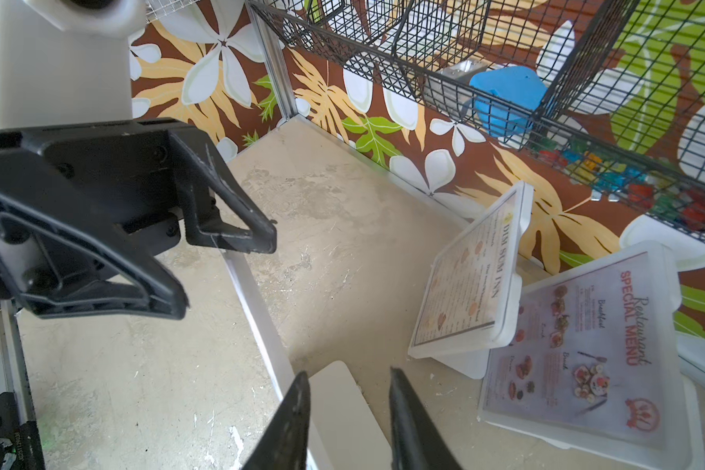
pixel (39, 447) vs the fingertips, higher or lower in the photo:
lower
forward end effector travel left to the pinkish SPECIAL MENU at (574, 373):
107 millimeters
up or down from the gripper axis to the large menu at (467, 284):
down
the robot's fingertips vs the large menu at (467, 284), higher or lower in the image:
lower
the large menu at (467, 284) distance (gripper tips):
242 millimeters
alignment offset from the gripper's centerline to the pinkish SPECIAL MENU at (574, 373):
right by 213 millimeters and down by 132 millimeters
